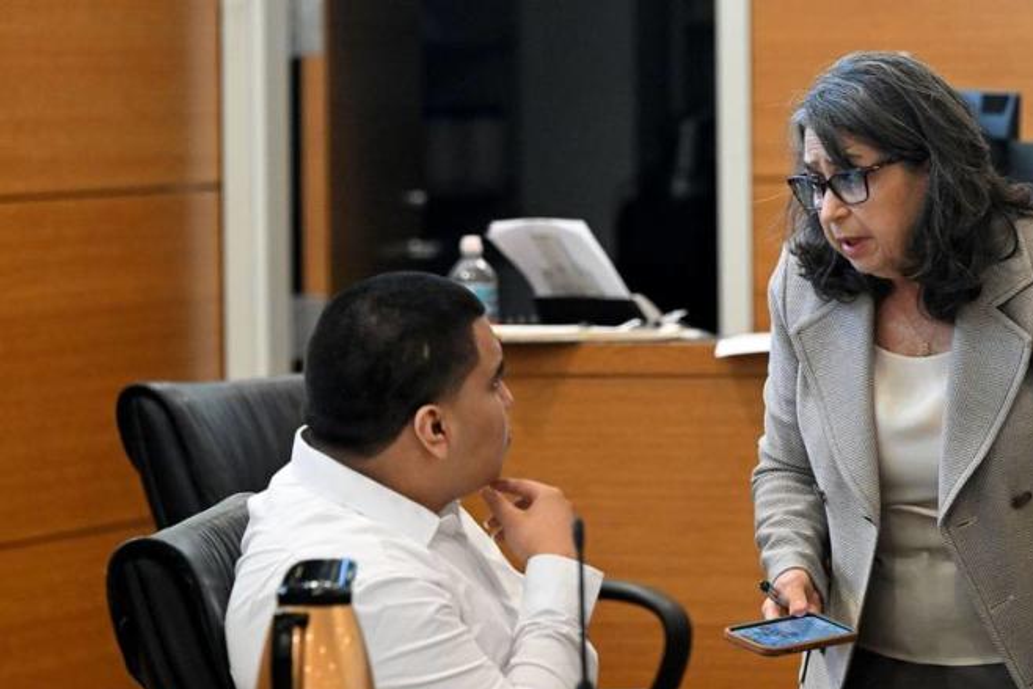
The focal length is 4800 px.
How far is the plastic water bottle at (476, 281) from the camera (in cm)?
1048.4
